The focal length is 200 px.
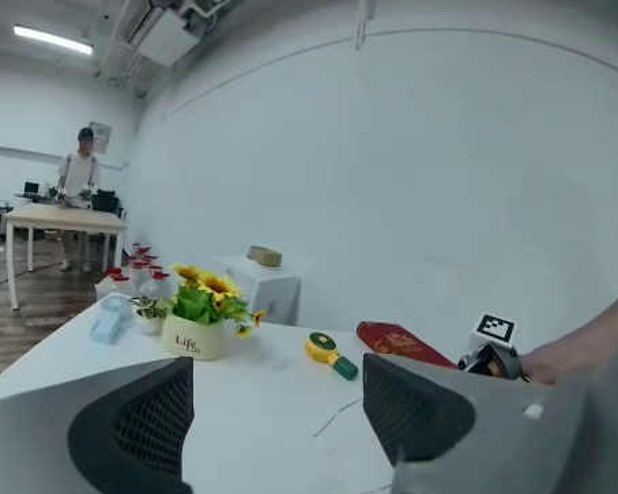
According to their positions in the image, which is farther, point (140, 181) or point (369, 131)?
point (140, 181)

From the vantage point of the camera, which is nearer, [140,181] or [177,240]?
[177,240]

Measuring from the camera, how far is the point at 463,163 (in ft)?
2.20

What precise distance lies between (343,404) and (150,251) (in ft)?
8.45

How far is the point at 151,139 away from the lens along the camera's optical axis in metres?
2.36

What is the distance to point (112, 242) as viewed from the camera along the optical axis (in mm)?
2456

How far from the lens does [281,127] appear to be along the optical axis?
1115mm

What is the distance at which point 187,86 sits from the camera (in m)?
1.93

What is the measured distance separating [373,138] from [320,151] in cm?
26.5

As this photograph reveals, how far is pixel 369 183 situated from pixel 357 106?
15.97 inches

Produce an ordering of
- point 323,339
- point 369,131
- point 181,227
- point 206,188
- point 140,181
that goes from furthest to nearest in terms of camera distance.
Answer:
1. point 140,181
2. point 181,227
3. point 206,188
4. point 369,131
5. point 323,339

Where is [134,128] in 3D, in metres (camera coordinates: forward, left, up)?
(3.050, 3.575, 2.556)

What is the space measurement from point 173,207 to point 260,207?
121.1 cm

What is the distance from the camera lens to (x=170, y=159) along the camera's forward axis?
1.89m

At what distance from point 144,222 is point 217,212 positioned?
1668 millimetres

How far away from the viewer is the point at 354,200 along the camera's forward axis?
88.4cm

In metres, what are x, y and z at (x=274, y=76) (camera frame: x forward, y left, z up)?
(1.179, 0.208, 1.185)

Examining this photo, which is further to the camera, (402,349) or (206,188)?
(206,188)

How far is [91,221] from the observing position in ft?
4.15

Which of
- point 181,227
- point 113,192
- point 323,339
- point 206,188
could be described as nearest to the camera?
point 323,339

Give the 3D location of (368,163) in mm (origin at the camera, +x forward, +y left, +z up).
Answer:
(859, -262, 360)

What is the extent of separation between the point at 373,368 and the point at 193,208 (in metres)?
1.80

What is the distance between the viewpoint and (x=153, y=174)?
2.15 meters
